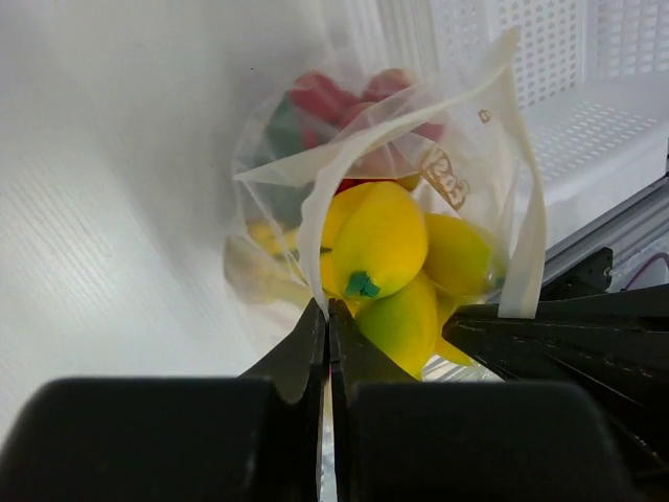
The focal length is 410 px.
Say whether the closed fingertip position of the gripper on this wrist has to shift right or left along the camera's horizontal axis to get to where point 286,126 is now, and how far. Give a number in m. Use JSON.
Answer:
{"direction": "left", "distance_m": 0.035}

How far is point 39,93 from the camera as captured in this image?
0.247 m

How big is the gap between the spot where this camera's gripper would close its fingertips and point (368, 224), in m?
0.035

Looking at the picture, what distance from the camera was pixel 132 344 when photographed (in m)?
0.323

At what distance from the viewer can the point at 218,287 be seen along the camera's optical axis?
340mm

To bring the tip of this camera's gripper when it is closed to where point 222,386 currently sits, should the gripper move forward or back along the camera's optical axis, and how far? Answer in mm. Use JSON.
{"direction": "back", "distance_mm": 115}

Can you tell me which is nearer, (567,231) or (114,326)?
(114,326)

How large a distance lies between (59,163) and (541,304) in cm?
29.1

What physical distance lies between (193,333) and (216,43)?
0.739ft

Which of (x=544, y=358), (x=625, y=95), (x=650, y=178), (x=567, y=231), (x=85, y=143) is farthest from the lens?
(x=650, y=178)

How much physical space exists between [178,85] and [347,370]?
0.872 feet

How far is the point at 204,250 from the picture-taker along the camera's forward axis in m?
0.325

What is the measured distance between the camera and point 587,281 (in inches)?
22.28

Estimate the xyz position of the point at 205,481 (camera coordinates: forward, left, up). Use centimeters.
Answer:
(2.9, 0.9, -1.6)

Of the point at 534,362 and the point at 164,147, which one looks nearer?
the point at 534,362

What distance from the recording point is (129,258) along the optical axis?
0.301 m

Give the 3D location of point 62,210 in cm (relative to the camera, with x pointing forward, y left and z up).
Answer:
(27.2, 18.5, 3.0)

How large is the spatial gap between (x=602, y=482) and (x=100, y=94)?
0.313 m

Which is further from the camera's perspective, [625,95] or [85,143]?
[625,95]

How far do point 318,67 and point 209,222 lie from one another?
148 millimetres

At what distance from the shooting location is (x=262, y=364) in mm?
87

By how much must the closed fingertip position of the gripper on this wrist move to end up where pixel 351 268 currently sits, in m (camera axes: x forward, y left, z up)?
(0.004, -0.008, 0.014)

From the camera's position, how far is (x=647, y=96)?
401mm

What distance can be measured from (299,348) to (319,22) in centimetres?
29.0

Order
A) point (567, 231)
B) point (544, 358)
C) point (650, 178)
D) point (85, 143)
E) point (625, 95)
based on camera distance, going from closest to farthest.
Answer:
point (544, 358) → point (85, 143) → point (625, 95) → point (567, 231) → point (650, 178)

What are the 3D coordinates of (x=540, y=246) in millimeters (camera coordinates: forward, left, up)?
(151, -76, 3)

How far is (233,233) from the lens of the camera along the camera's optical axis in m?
0.331
